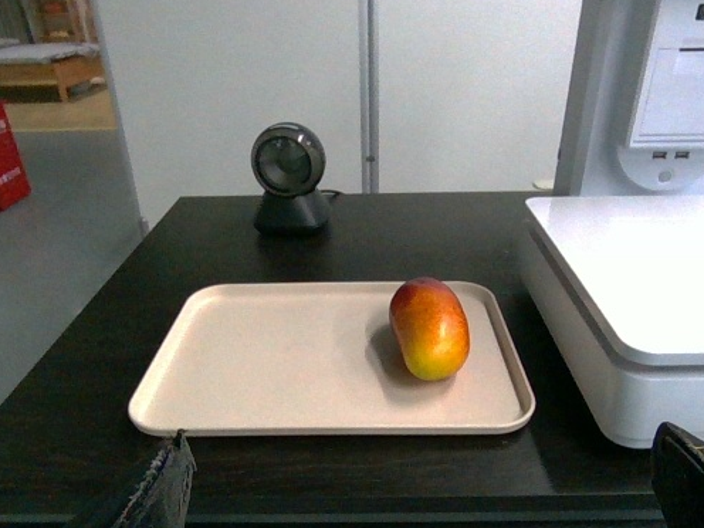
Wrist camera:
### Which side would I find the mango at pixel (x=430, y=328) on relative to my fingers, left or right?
Right

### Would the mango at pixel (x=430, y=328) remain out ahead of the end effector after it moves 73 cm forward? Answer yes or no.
No

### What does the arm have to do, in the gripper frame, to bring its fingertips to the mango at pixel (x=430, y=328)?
Right: 4.2 cm, down: 16.4 cm and forward: 30.6 cm

